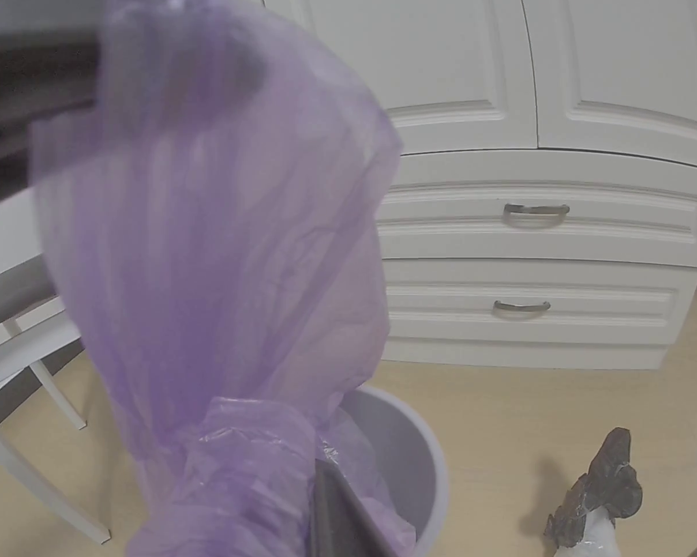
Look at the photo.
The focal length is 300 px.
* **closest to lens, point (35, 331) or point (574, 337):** point (35, 331)
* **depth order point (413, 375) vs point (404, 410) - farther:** point (413, 375)
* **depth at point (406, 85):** 0.43 m
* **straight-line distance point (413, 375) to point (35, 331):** 0.67 m
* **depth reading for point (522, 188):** 0.45 m
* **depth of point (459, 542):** 0.32 m
